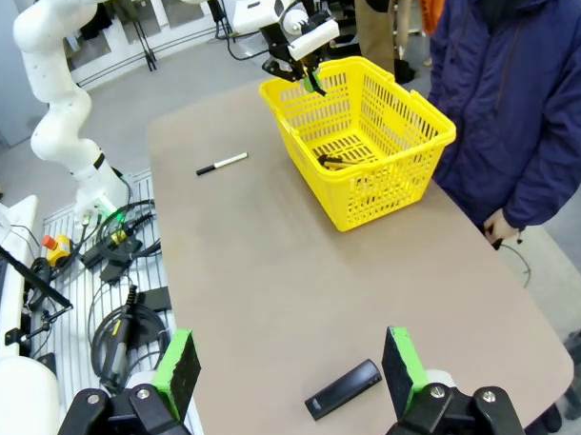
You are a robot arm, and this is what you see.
Measured from the camera, the farther of the spot at (216, 317) and the spot at (62, 205) is the spot at (62, 205).
From the lens, the spot at (10, 132) is about 3205 millimeters away.
Comparing the spot at (361, 265) and the spot at (113, 224), the more distant object is the spot at (113, 224).
The camera's distance to the spot at (493, 207) comes out to 782 millimeters.
The distance from the camera to the spot at (515, 11) is 492 millimeters.
